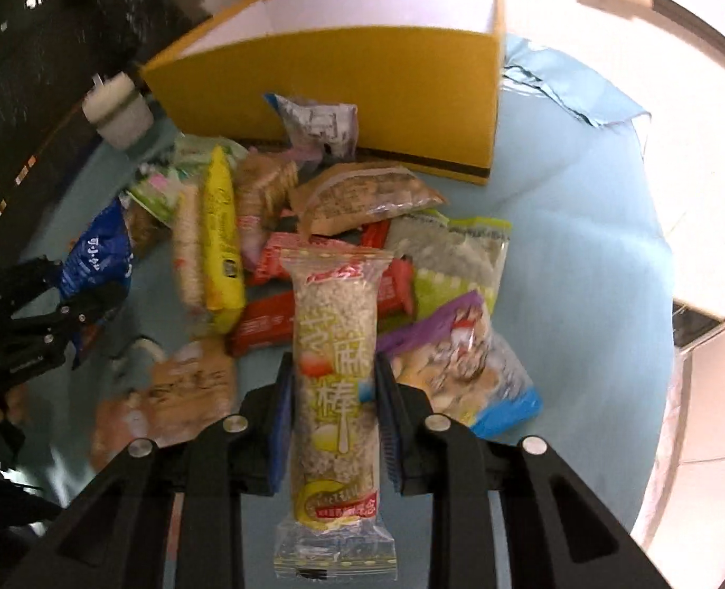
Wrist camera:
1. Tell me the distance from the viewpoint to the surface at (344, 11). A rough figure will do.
about 29cm
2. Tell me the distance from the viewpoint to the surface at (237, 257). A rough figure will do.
about 20cm
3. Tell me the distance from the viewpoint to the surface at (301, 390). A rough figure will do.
about 10cm
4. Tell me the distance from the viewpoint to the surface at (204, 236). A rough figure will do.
about 19cm
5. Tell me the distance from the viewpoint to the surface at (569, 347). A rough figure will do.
about 16cm
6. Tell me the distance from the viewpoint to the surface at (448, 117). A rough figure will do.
about 18cm
